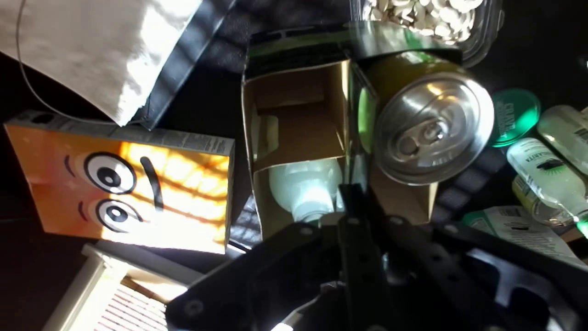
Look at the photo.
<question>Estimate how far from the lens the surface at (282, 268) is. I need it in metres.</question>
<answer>From the viewpoint of this photo, the surface at (282, 268) is 0.105 metres away.</answer>
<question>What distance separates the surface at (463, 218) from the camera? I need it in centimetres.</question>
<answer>Measured from the camera, the surface at (463, 218) is 56.8 centimetres away.</answer>
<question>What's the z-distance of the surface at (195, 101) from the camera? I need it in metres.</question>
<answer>The distance from the camera to the surface at (195, 101) is 0.455 metres.</answer>
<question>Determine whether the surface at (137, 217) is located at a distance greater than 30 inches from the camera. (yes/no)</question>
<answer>No</answer>
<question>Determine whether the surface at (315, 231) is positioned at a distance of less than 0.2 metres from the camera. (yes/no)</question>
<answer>Yes</answer>
